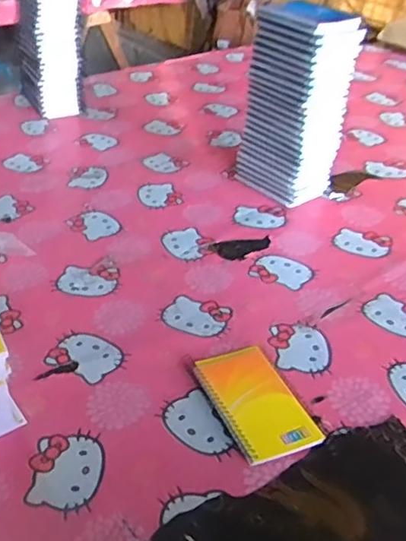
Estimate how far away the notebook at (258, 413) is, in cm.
61.5
